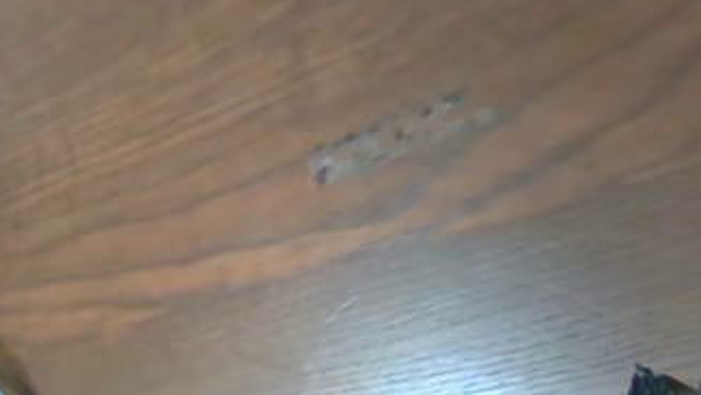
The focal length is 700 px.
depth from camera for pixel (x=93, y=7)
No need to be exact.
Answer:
35 cm
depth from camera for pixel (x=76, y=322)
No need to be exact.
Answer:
37 cm
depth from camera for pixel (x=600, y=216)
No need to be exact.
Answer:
29 cm
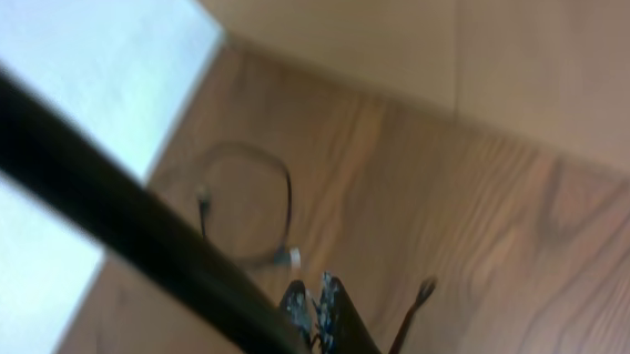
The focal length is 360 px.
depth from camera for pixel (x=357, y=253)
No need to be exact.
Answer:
46 cm
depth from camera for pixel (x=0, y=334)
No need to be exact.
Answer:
51 cm
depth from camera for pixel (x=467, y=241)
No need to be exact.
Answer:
42 cm
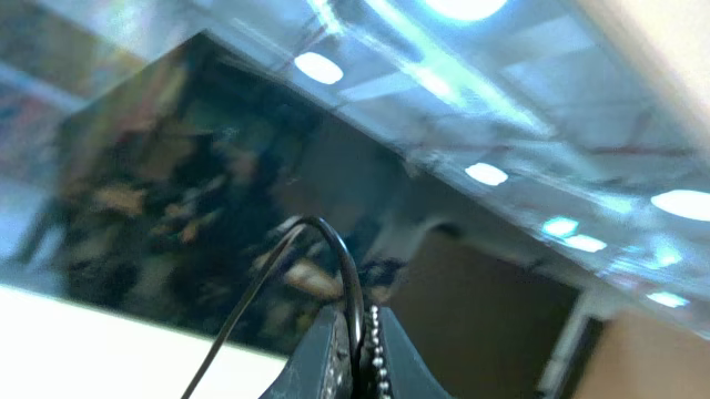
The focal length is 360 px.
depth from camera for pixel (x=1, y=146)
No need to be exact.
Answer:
152 cm
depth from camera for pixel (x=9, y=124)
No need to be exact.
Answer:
153 cm
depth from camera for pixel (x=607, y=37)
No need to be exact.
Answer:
137 cm
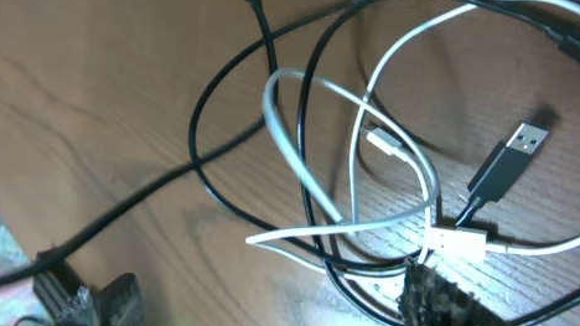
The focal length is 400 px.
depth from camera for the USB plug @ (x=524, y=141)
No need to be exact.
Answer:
19 cm
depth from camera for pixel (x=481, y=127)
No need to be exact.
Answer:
20 cm
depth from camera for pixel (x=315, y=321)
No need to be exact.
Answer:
26 cm
